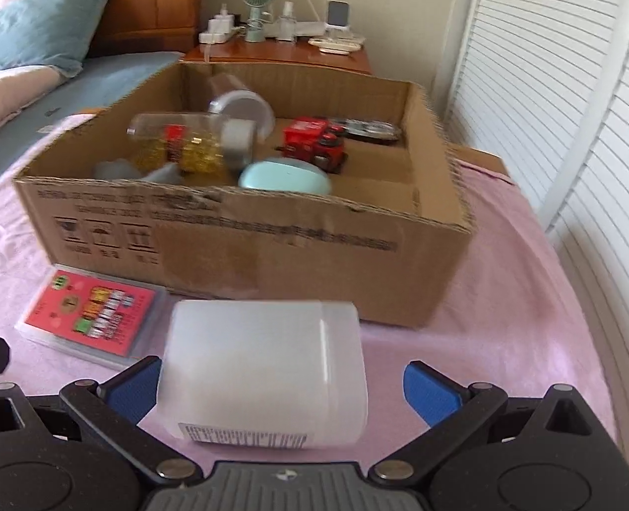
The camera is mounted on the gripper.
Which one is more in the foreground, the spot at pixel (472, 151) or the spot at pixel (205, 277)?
the spot at pixel (205, 277)
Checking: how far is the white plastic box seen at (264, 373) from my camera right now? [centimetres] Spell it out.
eleven centimetres
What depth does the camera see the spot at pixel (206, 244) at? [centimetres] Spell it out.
seventeen centimetres
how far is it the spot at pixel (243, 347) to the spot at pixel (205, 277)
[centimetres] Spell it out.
eight centimetres
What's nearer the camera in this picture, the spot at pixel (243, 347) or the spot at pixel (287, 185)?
the spot at pixel (243, 347)
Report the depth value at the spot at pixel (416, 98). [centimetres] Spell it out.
thirty-two centimetres
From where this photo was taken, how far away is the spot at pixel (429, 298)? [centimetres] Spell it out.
eighteen centimetres
